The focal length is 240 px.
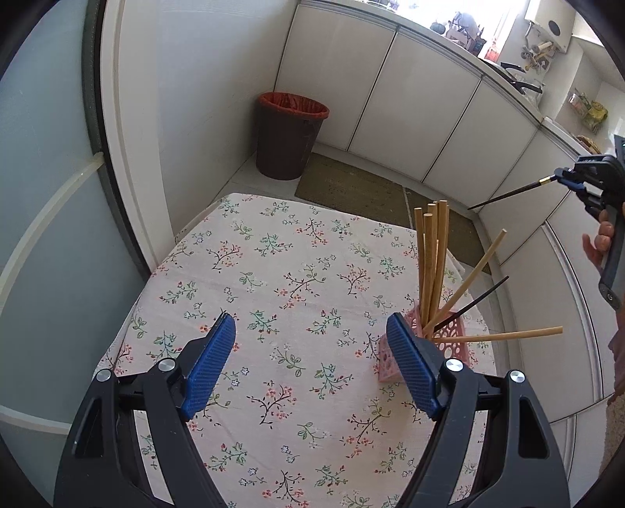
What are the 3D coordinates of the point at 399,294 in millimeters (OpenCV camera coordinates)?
(144, 64, 379)

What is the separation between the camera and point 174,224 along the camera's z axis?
0.552m

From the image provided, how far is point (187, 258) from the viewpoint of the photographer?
0.319 meters

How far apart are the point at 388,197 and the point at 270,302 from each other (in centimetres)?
89.4

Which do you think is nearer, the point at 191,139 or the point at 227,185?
the point at 191,139

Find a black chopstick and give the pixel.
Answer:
(508,194)

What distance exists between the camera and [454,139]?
33.77 inches

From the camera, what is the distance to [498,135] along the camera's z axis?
2.483 ft

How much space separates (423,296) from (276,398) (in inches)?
7.83

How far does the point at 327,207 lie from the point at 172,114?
0.629 meters

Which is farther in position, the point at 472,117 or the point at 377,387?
the point at 472,117

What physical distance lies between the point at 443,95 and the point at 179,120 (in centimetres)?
96.2

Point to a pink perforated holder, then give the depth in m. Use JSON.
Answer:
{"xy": [450, 333], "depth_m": 0.255}

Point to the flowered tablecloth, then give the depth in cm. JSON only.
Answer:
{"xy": [296, 289], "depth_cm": 33.9}

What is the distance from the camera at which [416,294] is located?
1.275ft

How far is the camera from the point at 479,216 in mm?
1098

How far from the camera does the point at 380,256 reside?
0.411 metres

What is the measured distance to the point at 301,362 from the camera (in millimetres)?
277

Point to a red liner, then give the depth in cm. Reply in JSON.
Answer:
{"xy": [302, 105], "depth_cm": 83.9}

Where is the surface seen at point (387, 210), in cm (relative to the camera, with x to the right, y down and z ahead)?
(31.8, -19.2, 98.0)

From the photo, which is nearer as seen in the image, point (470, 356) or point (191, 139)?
point (470, 356)
